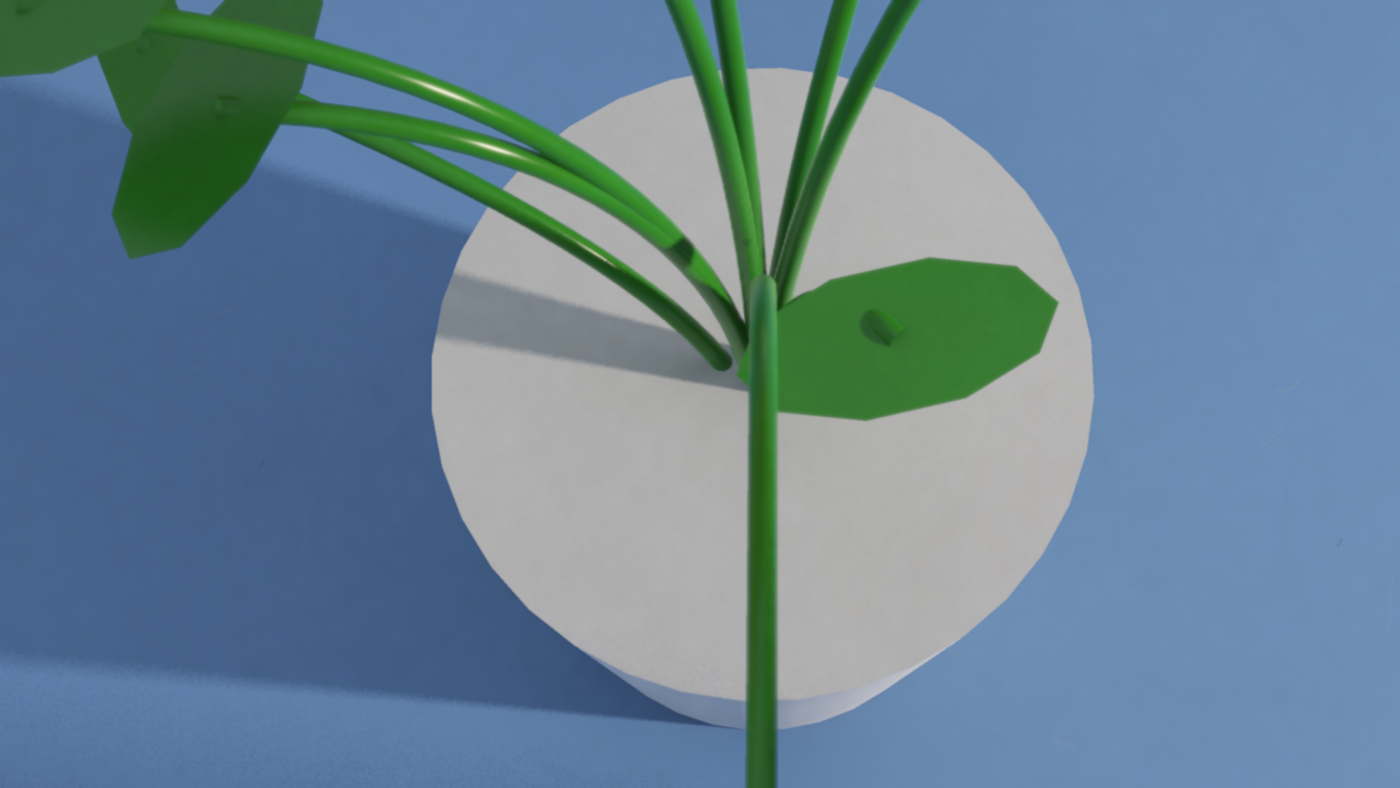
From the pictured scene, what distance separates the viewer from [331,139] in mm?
863

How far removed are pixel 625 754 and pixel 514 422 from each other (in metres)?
0.12

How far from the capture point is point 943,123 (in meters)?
0.74

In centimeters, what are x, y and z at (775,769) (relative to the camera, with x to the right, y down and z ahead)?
(0.9, 4.6, 48.3)

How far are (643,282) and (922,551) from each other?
0.07 m

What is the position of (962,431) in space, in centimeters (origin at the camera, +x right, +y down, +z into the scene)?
(4.8, 0.7, 72.7)

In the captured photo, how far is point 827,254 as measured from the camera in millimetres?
737

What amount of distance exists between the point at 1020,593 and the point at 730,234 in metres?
0.13

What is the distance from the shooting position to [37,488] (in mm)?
840

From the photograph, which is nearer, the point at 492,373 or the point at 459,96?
the point at 459,96

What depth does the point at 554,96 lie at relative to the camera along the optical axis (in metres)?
0.86

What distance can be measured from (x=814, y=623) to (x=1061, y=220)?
16.9cm

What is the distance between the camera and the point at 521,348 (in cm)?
73.3

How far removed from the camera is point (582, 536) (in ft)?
2.37

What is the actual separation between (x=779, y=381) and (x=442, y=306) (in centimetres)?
11.5

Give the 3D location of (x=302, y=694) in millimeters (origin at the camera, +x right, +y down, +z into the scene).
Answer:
(-83, 63, 827)

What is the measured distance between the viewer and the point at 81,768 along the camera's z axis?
2.699ft

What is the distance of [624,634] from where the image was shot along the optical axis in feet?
2.35

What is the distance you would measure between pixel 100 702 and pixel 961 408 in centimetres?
20.8

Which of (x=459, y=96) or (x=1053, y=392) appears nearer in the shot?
(x=459, y=96)
